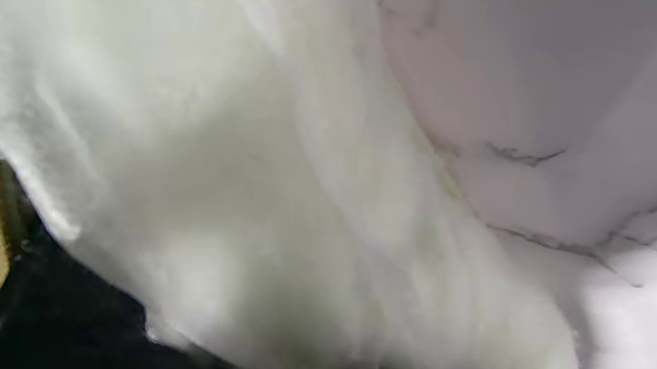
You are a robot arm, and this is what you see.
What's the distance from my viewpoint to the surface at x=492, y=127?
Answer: 5 inches
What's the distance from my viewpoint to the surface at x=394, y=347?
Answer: 4 inches
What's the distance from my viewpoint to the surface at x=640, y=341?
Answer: 6 inches
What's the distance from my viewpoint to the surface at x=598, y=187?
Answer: 5 inches
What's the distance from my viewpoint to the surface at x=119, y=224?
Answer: 3 inches
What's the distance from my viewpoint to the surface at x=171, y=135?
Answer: 3 inches
